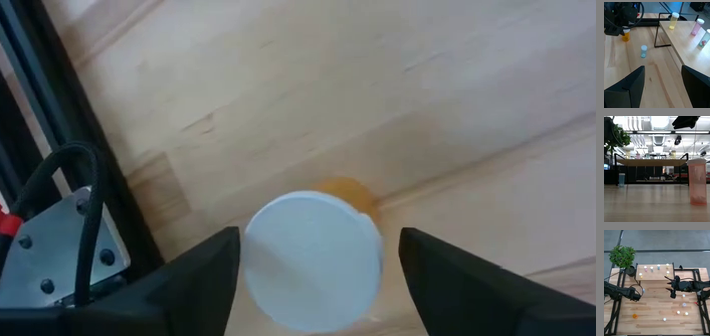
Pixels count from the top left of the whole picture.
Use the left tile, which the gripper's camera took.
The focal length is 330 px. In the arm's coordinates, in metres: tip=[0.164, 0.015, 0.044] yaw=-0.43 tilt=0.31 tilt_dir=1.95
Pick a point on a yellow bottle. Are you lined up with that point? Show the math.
Yellow bottle: at (313, 259)
Spot straight below the gripper: (321, 240)
Offset right in the picture ≈ -0.001 m
Offset up in the picture ≈ -0.003 m
Picture right, in the arm's axes = (cos(yaw), sin(yaw)) = (cos(-0.43), sin(-0.43)) = (0.909, -0.417)
Picture up, in the arm's axes = (-sin(yaw), cos(yaw)) = (0.417, 0.909)
Move = offset right × picture right + offset up × picture up = -0.001 × (0.909, -0.417) + (-0.003) × (0.417, 0.909) = (-0.002, -0.002) m
Target = tip + move = (0.164, 0.015) + (-0.002, -0.002) = (0.162, 0.013) m
Distance to move = √((-0.002)² + (-0.002)²) = 0.003 m
Lined up (within 0.02 m)? 0.003 < 0.02, so yes
